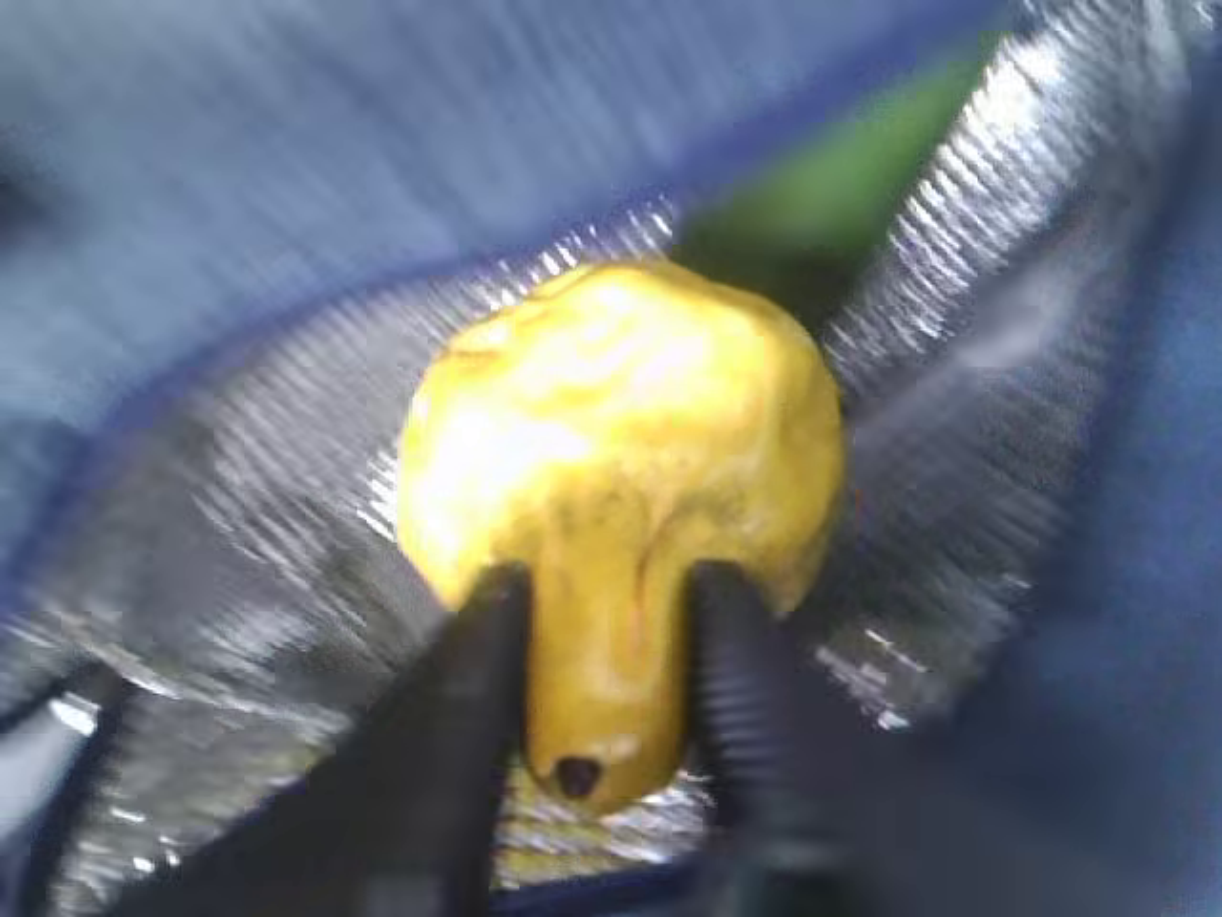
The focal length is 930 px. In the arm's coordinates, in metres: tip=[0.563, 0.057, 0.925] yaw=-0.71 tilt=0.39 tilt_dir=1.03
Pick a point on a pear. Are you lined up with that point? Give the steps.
Pear: pixel (621, 461)
Going straight down, the gripper lands at: (606, 620)
Gap right in the image ~ 0.002 m
Gap up in the image ~ 0.020 m
Image right, in the arm's axes = (cos(yaw), sin(yaw)) = (cos(-0.71), sin(-0.71)) = (0.758, -0.652)
Image up, in the arm's axes = (-sin(yaw), cos(yaw)) = (0.652, 0.758)
Move = gap right * image right + gap up * image up = 0.002 * (0.758, -0.652) + 0.020 * (0.652, 0.758) = (0.015, 0.014) m
New position = tip + move = (0.563, 0.057) + (0.015, 0.014) = (0.578, 0.071) m
Length of the move = sqrt(0.015**2 + 0.014**2) = 0.021 m
Lined up (within 0.02 m)? 0.021 >= 0.02, so no
